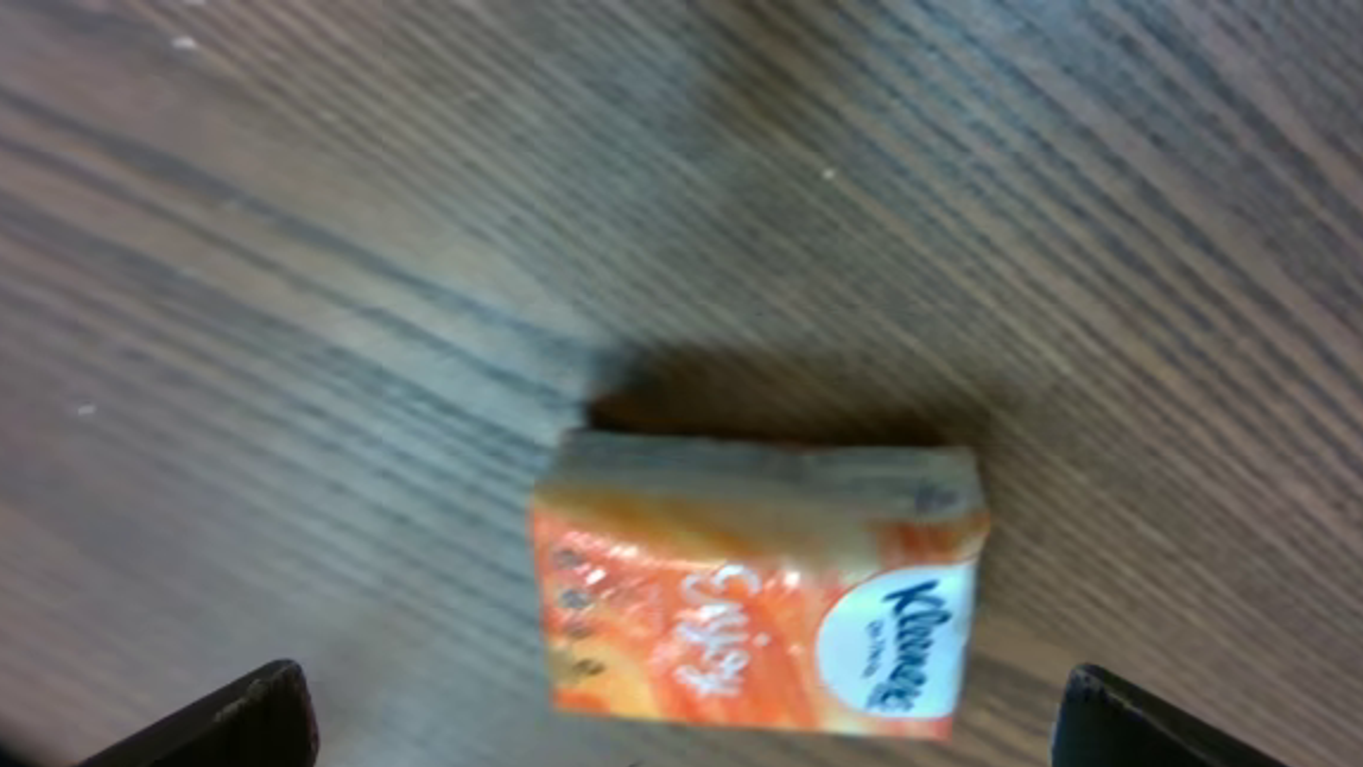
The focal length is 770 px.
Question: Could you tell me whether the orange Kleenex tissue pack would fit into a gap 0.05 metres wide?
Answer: Nope.

